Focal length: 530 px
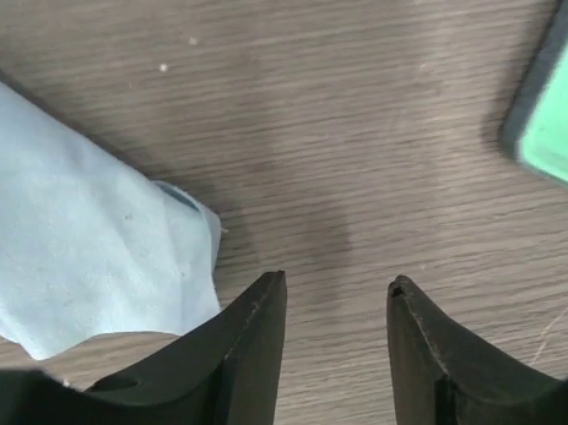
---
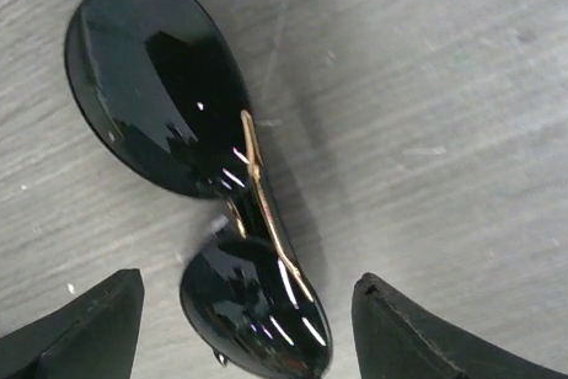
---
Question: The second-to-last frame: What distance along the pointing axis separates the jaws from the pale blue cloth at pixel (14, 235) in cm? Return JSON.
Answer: {"answer_cm": 1.2}

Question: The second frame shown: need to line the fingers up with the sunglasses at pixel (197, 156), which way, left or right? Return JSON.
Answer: {"answer": "left"}

